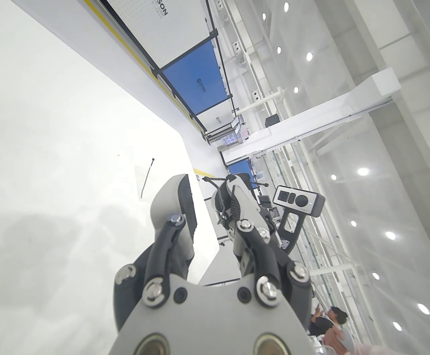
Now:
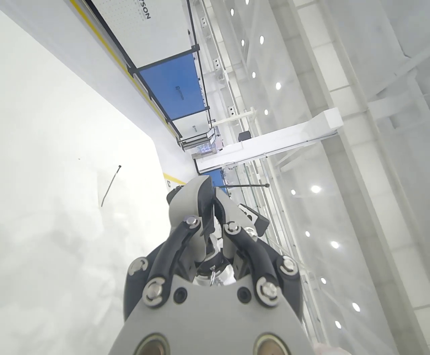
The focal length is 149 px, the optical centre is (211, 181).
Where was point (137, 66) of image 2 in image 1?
[159, 67]
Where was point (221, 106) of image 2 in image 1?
[244, 92]
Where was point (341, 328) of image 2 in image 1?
[401, 331]
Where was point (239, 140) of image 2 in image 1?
[266, 125]
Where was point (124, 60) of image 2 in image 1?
[148, 62]
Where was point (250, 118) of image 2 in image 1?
[277, 99]
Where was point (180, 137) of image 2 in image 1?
[205, 131]
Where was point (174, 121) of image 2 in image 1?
[198, 116]
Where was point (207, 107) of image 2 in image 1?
[229, 96]
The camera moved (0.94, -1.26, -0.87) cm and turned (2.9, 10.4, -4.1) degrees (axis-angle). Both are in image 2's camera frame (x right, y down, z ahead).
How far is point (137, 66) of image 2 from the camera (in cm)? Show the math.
Match in image 1: (159, 67)
Lens distortion: small
Corrected for the turn = (159, 67) rotated by (-2.9, -10.4, 4.1) degrees = (138, 66)
Parallax in x = 138 - 137 = 1 px, too small to triangulate
Estimated depth ~ 157.8 cm
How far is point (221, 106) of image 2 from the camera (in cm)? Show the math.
Match in image 1: (244, 92)
Lens distortion: small
Corrected for the turn = (244, 92) rotated by (-2.9, -10.4, 4.1) degrees = (222, 106)
Parallax in x = 222 - 221 = 1 px, too small to triangulate
Estimated depth ~ 412.9 cm
